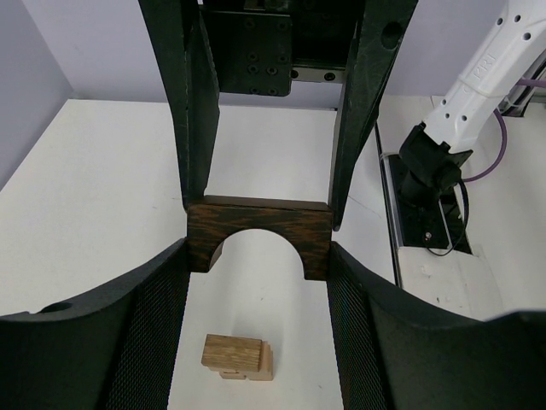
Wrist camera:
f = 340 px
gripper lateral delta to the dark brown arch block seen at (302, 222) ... 0.02 m right
